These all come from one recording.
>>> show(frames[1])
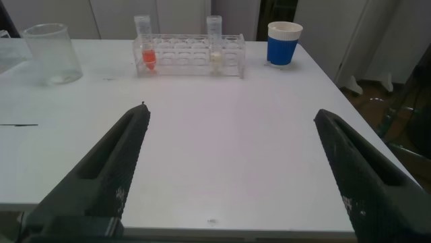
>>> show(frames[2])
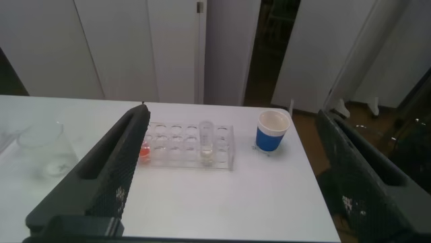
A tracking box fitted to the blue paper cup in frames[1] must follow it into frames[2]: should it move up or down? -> down
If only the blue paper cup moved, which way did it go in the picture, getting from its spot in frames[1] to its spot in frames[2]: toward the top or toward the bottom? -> toward the bottom
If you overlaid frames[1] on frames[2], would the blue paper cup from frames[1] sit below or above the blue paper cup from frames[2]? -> above
